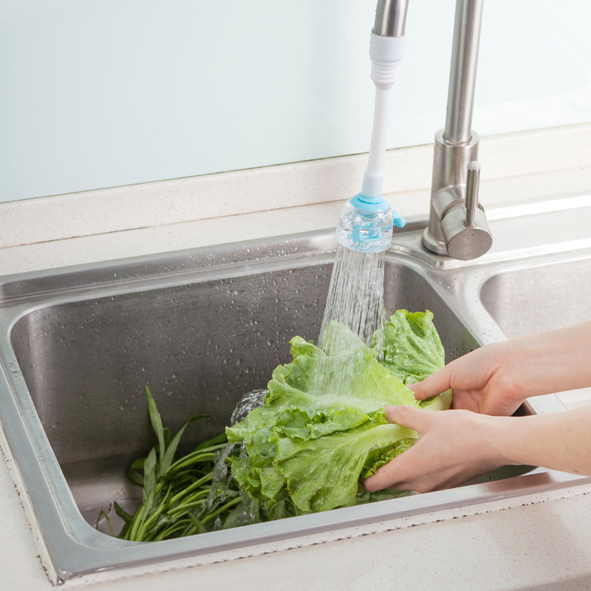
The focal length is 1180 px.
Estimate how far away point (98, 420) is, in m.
1.402
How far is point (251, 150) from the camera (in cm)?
149.2
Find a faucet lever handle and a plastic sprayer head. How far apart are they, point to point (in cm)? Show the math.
Faucet lever handle: at (472, 191), depth ≈ 131.3 cm
Plastic sprayer head: at (367, 224), depth ≈ 115.7 cm
Gap across the image ≈ 13.4 cm
Depth gap = 131.3 − 115.7 = 15.6 cm
Distance = √(gap across the image² + depth gap²) = √(13.4² + 15.6²) = 20.6 cm
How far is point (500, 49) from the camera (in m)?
1.534
